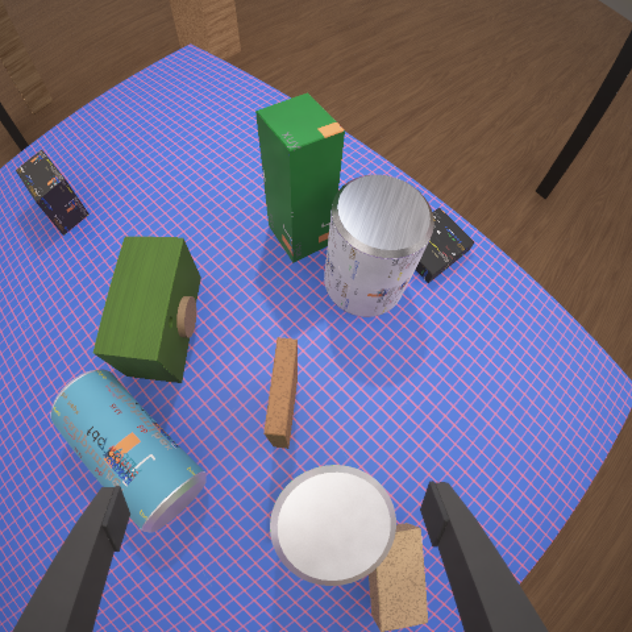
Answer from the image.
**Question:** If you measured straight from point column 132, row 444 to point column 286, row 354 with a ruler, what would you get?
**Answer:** 5.0 in.

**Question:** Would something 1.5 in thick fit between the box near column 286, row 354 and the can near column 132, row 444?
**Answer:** Yes.

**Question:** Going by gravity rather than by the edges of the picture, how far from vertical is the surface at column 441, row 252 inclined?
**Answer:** 90 degrees.

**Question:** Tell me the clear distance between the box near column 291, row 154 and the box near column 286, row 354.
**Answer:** 4.3 in.

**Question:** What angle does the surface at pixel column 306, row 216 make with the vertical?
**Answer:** 0 degrees.

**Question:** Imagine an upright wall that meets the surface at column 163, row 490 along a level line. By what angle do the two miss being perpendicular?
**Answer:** 15 degrees.

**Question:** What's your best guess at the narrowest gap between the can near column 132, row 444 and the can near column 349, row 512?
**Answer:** 2.2 in.

